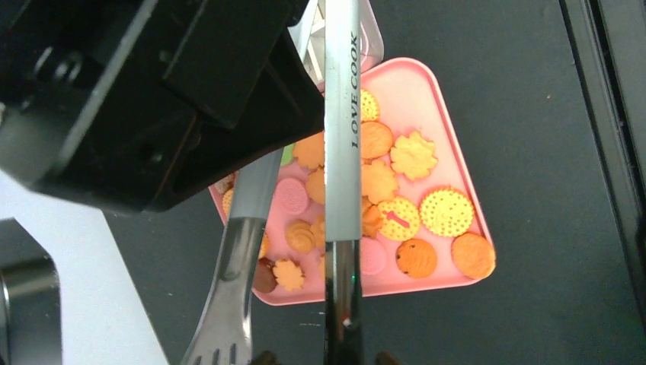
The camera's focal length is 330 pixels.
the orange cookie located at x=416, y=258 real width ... 0.040 metres.
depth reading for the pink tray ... 0.299 metres.
